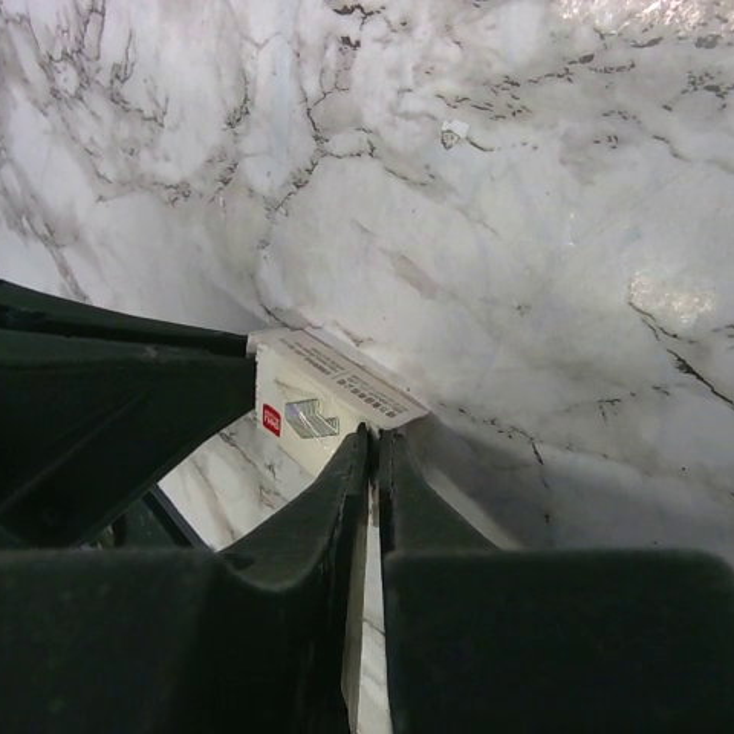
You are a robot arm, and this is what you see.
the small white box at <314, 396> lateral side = left
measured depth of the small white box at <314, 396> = 15.8 centimetres
